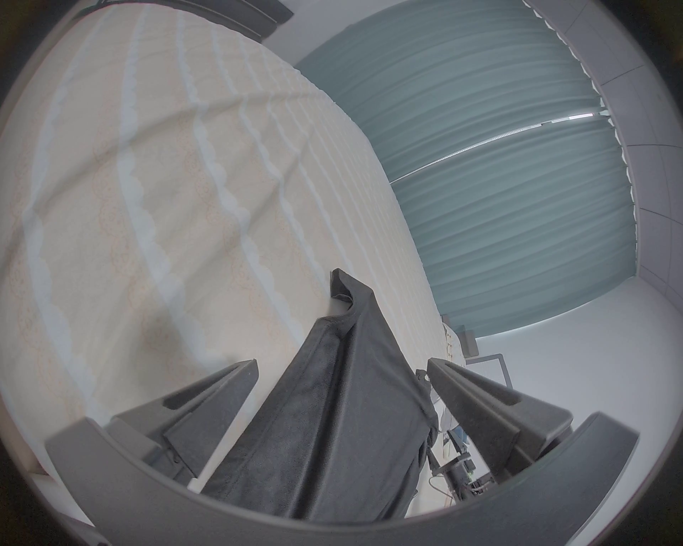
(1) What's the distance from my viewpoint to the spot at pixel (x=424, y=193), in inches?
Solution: Roughly 52.0 in.
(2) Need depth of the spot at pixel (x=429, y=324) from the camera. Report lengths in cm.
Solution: Roughly 81.0 cm.
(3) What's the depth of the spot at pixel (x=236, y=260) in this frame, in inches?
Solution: Roughly 5.2 in.
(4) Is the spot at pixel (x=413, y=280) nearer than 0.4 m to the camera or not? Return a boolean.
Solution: False
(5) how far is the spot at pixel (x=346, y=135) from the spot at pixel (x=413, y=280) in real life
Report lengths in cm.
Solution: Roughly 62.0 cm.
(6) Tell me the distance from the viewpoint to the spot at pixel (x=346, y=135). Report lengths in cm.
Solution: Roughly 58.3 cm.
